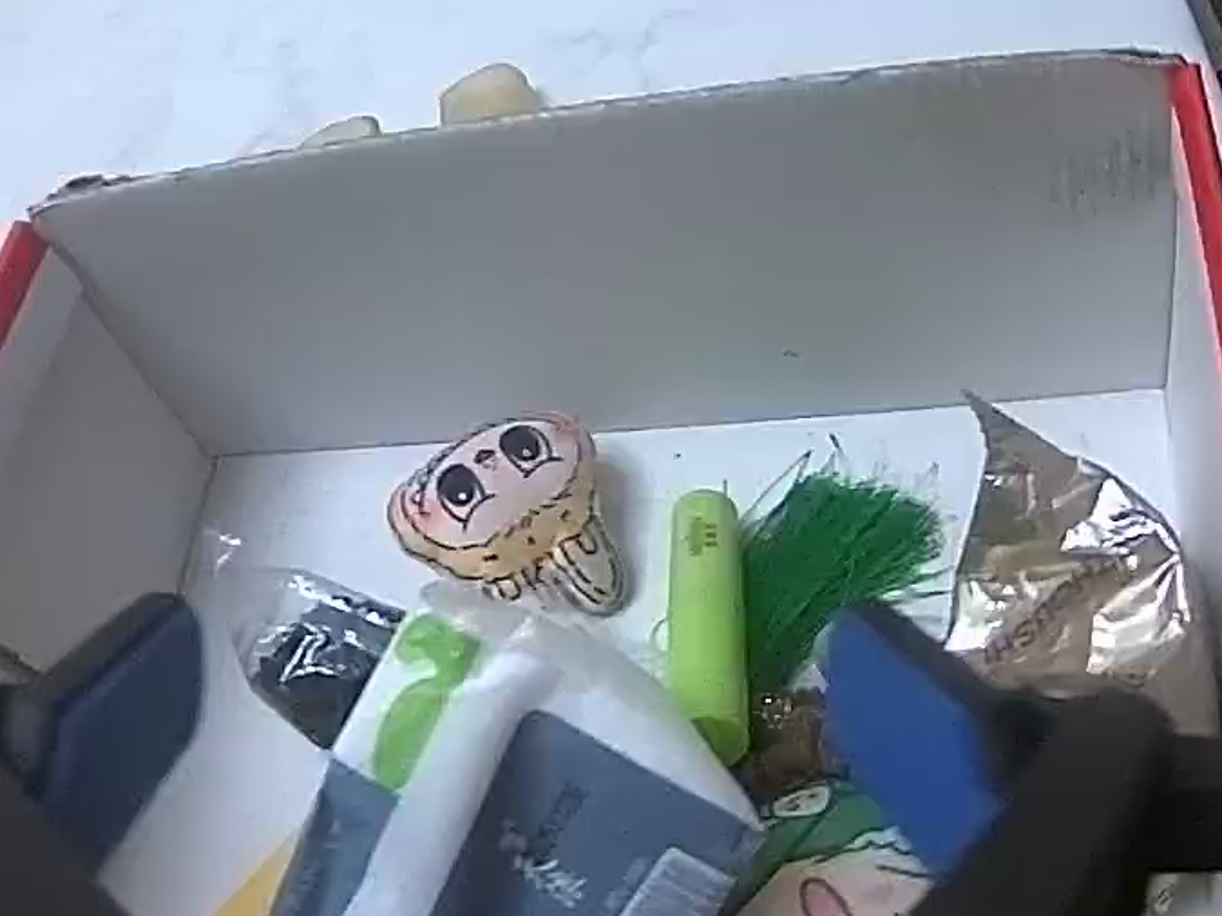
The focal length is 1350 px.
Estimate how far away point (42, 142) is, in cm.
55.9
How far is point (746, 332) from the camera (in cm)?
32.1
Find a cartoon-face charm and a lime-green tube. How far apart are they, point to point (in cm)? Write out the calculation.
Cartoon-face charm: at (505, 513), depth ≈ 31.5 cm
Lime-green tube: at (705, 603), depth ≈ 28.4 cm
Gap across the image ≈ 4.6 cm
Depth gap = 31.5 - 28.4 = 3.1 cm
Distance = √(gap across the image² + depth gap²) = √(4.6² + 3.1²) = 5.5 cm
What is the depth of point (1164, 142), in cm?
25.1
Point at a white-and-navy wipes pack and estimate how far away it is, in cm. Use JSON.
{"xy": [533, 839], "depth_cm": 20.9}
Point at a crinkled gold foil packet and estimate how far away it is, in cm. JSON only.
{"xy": [1076, 576], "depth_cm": 21.5}
